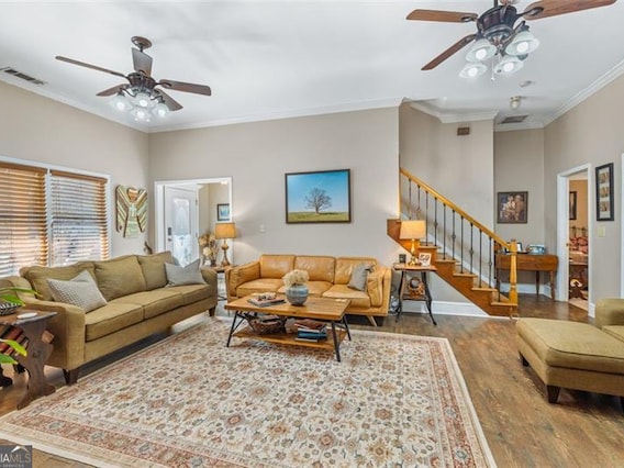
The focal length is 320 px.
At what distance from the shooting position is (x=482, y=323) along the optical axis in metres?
4.05

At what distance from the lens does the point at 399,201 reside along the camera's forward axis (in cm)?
469

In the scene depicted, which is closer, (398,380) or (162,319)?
(398,380)

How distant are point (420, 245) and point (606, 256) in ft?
7.38

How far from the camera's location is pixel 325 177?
4.91 m

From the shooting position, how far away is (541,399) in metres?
2.30

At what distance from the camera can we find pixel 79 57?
3.38m

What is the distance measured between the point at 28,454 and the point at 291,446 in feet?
4.01

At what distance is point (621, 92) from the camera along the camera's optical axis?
3.64 meters

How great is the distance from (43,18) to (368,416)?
4134mm

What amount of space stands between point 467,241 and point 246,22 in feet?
14.4

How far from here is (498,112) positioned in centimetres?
505

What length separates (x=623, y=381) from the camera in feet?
6.73

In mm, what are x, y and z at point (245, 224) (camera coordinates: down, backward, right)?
(-156, -5376, -1123)

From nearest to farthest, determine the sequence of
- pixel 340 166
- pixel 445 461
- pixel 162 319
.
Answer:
1. pixel 445 461
2. pixel 162 319
3. pixel 340 166

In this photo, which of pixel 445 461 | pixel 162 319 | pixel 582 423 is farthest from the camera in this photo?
pixel 162 319

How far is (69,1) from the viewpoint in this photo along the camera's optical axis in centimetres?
255

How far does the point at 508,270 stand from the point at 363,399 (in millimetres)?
4584

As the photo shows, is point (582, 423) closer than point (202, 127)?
Yes

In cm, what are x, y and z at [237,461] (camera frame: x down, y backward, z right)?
(125, -174, -40)

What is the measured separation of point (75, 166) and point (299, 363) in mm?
4210

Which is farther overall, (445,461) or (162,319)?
(162,319)

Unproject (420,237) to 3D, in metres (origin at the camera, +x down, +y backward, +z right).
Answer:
(0.05, -4.11, 1.41)
